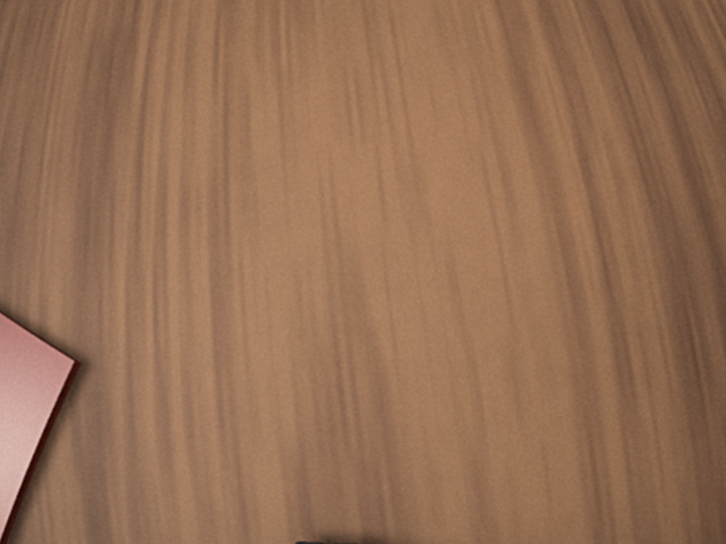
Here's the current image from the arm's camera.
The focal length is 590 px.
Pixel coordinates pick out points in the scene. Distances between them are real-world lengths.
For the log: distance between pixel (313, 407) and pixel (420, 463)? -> 2.4 centimeters
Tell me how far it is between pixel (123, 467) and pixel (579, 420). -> 9.4 centimeters
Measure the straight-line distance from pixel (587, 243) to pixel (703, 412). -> 4.6 centimeters
